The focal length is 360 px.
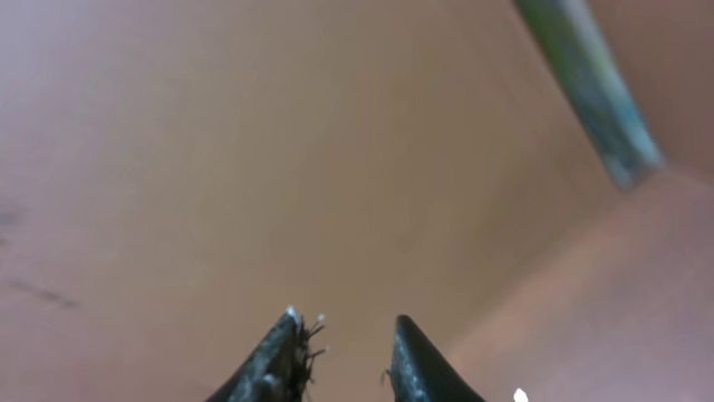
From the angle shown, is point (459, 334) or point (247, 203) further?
point (459, 334)

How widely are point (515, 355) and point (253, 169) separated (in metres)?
0.469

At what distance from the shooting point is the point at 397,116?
447 mm

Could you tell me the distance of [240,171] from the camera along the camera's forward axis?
43.2cm

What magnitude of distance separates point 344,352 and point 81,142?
47.2 cm

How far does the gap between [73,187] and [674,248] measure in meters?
0.747

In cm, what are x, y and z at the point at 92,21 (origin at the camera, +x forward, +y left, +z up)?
(33.8, 24.7, 16.8)

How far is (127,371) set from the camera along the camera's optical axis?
0.516 meters

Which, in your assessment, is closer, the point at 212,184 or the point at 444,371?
the point at 444,371

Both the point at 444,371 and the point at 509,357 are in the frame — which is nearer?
the point at 444,371

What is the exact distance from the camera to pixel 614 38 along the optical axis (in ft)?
1.453

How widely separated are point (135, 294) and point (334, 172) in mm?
304

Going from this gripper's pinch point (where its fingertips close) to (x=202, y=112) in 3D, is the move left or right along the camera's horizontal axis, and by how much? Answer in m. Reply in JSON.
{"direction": "left", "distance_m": 0.165}

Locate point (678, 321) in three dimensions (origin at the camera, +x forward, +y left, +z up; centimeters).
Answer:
(43.4, -39.3, -14.7)

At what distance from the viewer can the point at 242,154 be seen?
42.4 cm

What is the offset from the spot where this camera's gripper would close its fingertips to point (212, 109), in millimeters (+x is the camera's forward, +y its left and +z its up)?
(300, 155, 133)

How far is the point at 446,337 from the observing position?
643 millimetres

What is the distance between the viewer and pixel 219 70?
0.381m

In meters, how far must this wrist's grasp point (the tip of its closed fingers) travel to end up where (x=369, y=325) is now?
0.523

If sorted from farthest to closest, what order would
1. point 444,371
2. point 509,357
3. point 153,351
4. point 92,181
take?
point 509,357
point 153,351
point 92,181
point 444,371

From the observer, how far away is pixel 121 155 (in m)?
0.394

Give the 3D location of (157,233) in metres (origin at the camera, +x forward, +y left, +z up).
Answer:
(0.441, 0.240, -0.042)

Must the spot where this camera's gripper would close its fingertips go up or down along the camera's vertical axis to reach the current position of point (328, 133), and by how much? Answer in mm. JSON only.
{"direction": "up", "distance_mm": 114}

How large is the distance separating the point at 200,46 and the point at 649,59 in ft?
1.658

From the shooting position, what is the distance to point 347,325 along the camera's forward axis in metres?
0.578

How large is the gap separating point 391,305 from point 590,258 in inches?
12.40

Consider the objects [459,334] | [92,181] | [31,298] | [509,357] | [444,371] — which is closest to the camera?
[444,371]
